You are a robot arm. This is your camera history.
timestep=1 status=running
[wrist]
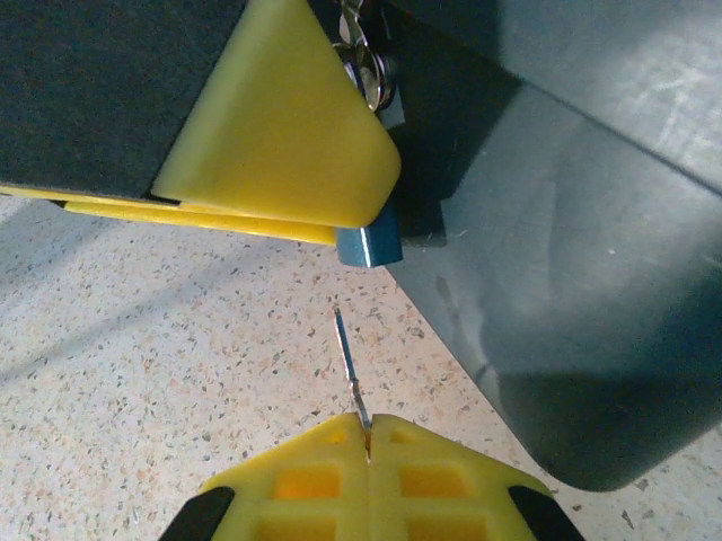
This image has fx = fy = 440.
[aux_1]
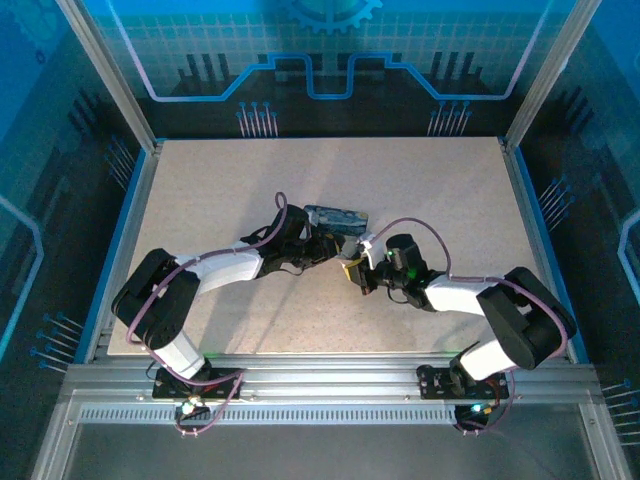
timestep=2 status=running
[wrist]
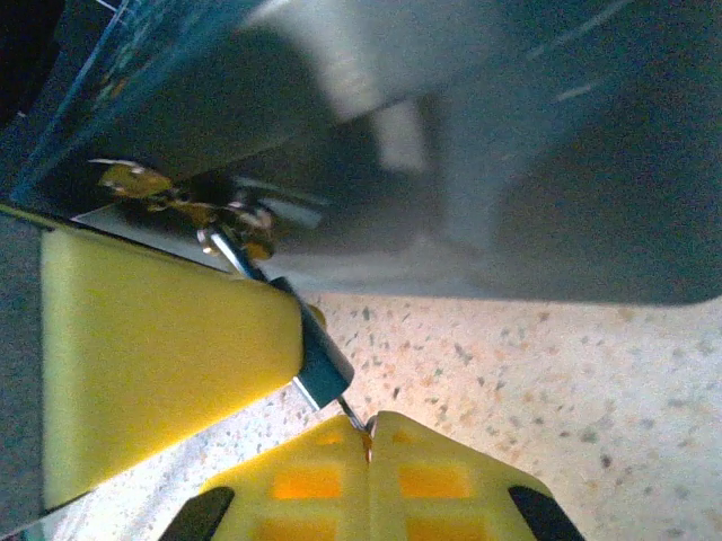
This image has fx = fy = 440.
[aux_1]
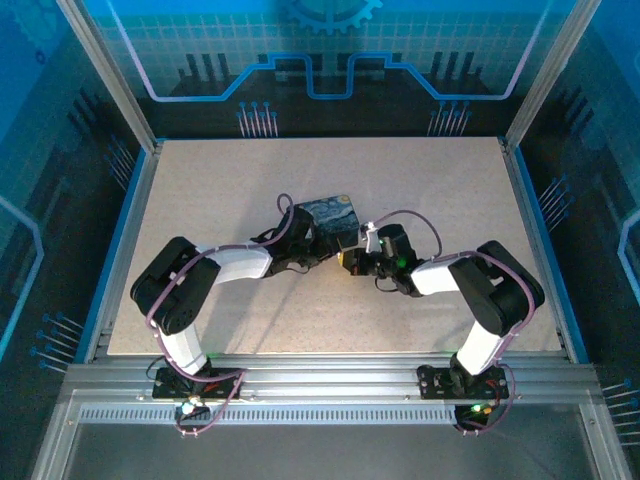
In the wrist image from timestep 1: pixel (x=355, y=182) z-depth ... 7.7 centimeters
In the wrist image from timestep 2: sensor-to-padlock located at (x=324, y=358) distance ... 8.4 centimeters
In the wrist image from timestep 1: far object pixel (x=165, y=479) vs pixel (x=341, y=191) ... pixel (x=165, y=479)
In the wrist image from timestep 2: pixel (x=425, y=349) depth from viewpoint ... 13.2 centimeters
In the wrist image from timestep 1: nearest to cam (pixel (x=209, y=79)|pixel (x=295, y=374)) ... pixel (x=209, y=79)
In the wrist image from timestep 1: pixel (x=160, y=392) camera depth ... 19.6 centimeters
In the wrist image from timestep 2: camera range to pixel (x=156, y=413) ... 6.1 centimeters
